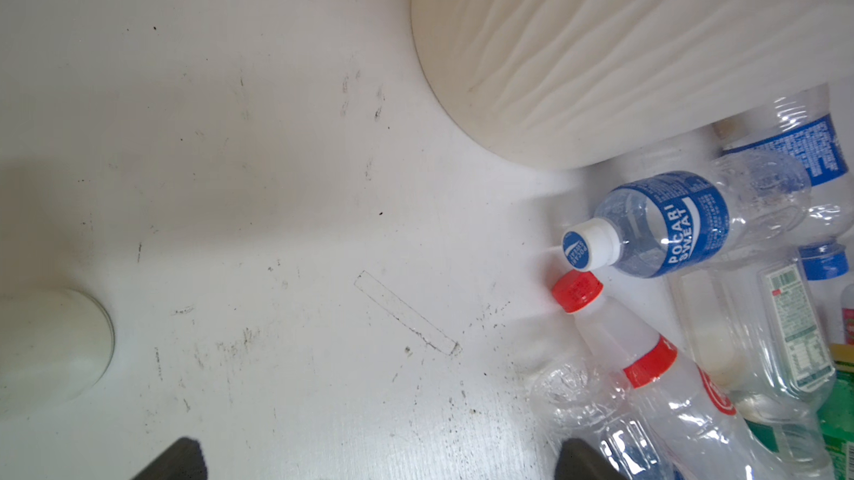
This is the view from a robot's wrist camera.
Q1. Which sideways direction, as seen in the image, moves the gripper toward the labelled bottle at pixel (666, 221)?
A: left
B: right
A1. B

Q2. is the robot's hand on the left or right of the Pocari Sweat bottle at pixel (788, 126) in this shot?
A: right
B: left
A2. B

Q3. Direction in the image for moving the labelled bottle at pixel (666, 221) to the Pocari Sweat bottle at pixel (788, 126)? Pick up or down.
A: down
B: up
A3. B

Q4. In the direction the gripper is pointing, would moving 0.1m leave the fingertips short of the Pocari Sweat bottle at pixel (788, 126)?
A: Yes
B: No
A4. A

